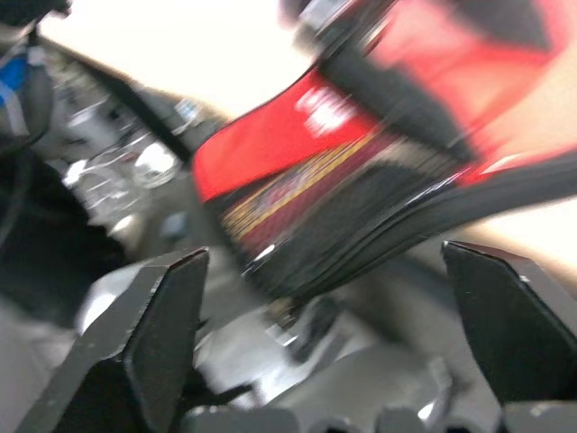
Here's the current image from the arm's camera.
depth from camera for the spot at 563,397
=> 62 mm
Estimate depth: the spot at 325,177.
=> 182 mm
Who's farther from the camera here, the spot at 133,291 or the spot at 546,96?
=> the spot at 546,96
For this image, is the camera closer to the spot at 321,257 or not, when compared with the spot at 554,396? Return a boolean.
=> false
